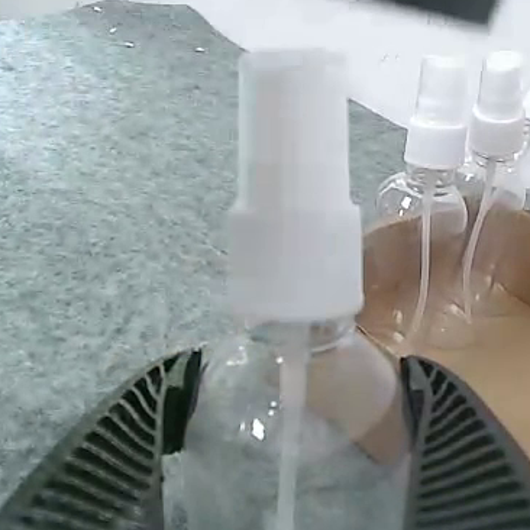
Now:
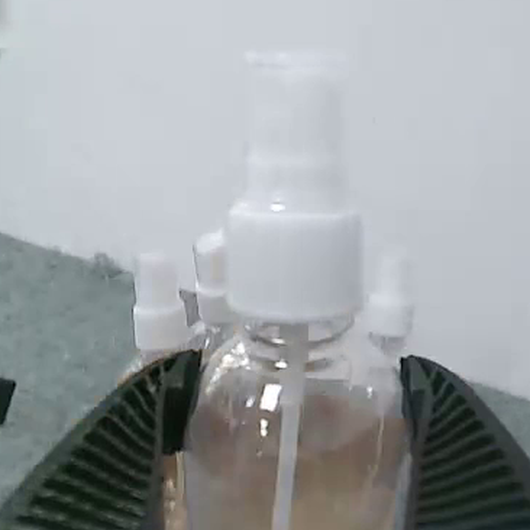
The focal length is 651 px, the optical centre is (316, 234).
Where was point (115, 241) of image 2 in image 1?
[346, 68]
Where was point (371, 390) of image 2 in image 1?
moved
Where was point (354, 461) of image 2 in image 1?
moved
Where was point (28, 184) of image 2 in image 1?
out of view
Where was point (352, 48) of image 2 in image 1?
out of view
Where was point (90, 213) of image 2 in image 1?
[327, 35]
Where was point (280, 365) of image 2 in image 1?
moved
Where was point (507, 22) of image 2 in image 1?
out of view
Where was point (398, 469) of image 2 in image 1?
moved
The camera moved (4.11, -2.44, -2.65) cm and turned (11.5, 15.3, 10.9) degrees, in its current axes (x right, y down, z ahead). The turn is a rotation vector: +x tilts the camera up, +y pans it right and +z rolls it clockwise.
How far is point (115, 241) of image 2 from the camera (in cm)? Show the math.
Same point in image 1: (346, 68)
Lens distortion: small
With the camera's turn undone = (346, 68) rotated by (-11.5, -15.3, -10.9) degrees = (152, 213)
Disparity in x = 152 - 115 = 37 px
Pixels from centre = 152 - 316 = -164 px
Depth = (focal length * move right - pixels from centre * move ahead) / disparity = (651 * 4.11 - (-164) * (-2.65)) / 37 = (2675.61 - 434.6) / 37 = 2241.01 / 37 = 60.6 cm
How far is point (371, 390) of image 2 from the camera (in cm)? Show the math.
Same point in image 1: it moved, so can't triangulate
Estimated depth ~ 11.6 cm
